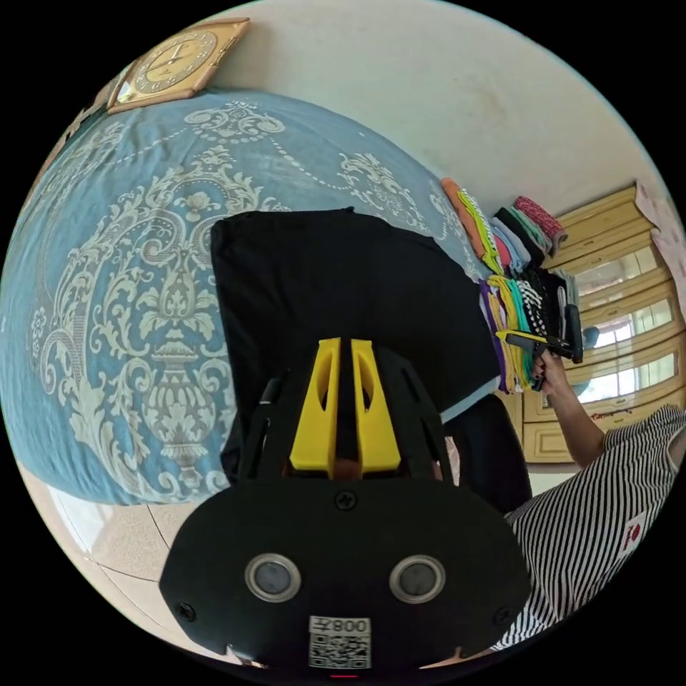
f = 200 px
**How far is the point at (x=192, y=498) from where the picture was taken?**
about 12.7 centimeters

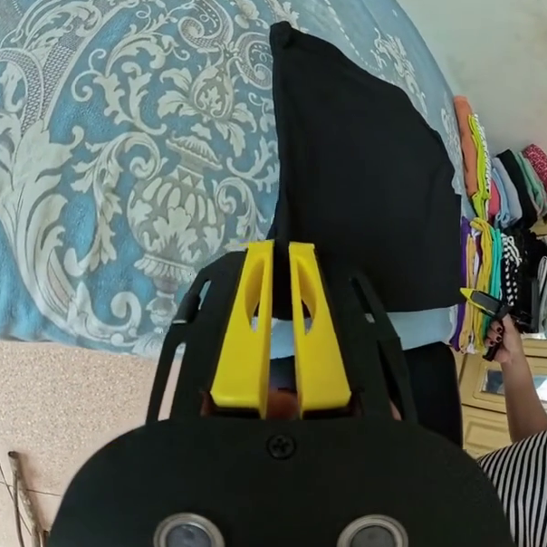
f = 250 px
**How far is the point at (x=454, y=334) from where the picture was taken?**
about 63.5 centimeters

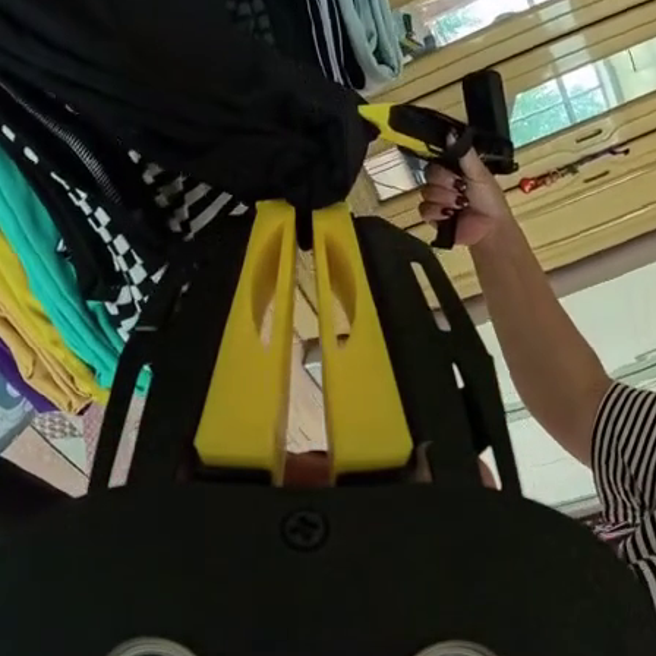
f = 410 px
**How far is the point at (x=349, y=418) from where the picture was taken?**
about 7.4 centimeters

